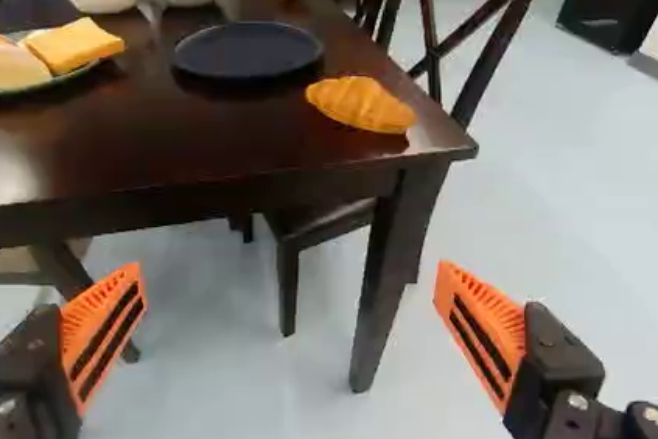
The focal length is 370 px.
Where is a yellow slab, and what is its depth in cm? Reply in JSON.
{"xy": [73, 42], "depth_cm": 56.9}
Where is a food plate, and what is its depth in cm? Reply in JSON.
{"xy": [13, 89], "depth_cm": 50.2}
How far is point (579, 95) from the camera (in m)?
2.101
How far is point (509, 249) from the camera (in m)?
1.239
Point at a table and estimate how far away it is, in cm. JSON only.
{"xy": [103, 143], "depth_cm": 43.0}
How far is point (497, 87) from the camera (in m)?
2.144
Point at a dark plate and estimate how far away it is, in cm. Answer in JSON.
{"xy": [248, 53], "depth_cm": 62.3}
